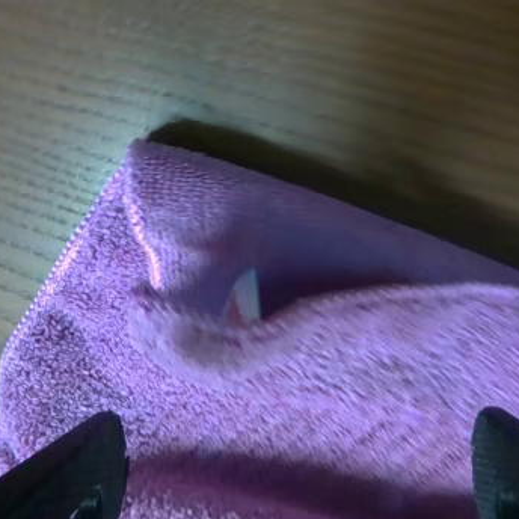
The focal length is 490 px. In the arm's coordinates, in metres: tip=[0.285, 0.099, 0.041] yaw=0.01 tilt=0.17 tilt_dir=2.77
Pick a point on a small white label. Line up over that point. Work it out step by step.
Small white label: pixel (246, 294)
Spot straight below the gripper: (317, 336)
Error right in the picture ≈ -0.020 m
Error up in the picture ≈ 0.010 m
Picture right, in the arm's axes = (cos(yaw), sin(yaw)) = (cos(0.01), sin(0.01)) = (1.000, 0.010)
Picture up, in the arm's axes = (-sin(yaw), cos(yaw)) = (-0.010, 1.000)
Move = error right × picture right + error up × picture up = -0.020 × (1.000, 0.010) + 0.010 × (-0.010, 1.000) = (-0.020, 0.010) m
Target = tip + move = (0.285, 0.099) + (-0.020, 0.010) = (0.265, 0.109) m
Distance to move = √((-0.020)² + 0.010²) = 0.022 m
Lined up before moving (within 0.02 m)? 0.022 ≥ 0.02, so no
